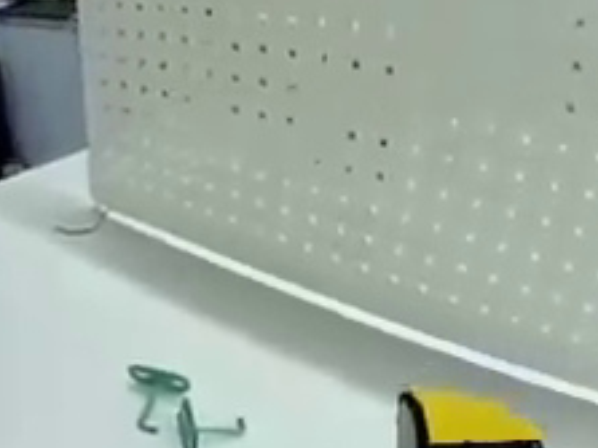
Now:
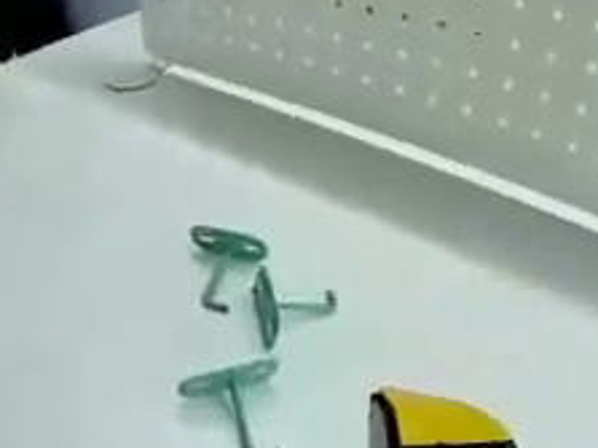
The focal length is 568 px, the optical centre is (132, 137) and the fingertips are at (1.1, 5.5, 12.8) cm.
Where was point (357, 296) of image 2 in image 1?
[263, 422]
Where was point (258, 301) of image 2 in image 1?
[181, 424]
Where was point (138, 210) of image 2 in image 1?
[78, 344]
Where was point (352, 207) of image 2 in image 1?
[261, 345]
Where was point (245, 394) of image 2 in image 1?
out of view
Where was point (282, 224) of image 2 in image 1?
[201, 359]
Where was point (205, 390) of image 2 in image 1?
out of view
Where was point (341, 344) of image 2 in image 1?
out of view
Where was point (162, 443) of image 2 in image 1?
out of view
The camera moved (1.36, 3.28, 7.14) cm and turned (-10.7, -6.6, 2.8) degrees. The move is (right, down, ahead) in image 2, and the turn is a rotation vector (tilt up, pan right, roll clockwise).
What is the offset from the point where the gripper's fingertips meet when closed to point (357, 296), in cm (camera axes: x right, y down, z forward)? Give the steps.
In image 1: (263, 422)
Lens distortion: large, but it has little effect on this depth
With the camera's turn undone = (263, 422) rotated by (10.7, 6.6, -2.8) degrees = (333, 299)
Shift in x = 333 - 357 = -24 px
Pixels from centre = 333 - 132 = 201 px
Depth = (focal length × move right - pixels from centre × move ahead) / shift = (568 × 1.36 - 201 × 7.14) / (-24) = (772.48 - 1435.14) / (-24) = -662.66 / (-24) = 27.6 cm
Right of the camera ≈ 11.9 cm
Down from the camera ≈ 8.4 cm
Offset = (right, down, depth) - fingertips = (11.9, 8.4, 27.6) - (1.1, 5.5, 12.8) = (10.8, 2.9, 14.8) cm
Between the fingers? no
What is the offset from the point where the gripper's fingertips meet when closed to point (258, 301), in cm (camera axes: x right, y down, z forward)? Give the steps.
In image 1: (181, 424)
Lens distortion: too large to triangulate
Depth ≈ 26.9 cm
Right of the camera ≈ 6.3 cm
Down from the camera ≈ 8.1 cm
Offset = (right, down, depth) - fingertips = (6.3, 8.1, 26.9) - (1.1, 5.5, 12.8) = (5.2, 2.6, 14.1) cm
Between the fingers? no
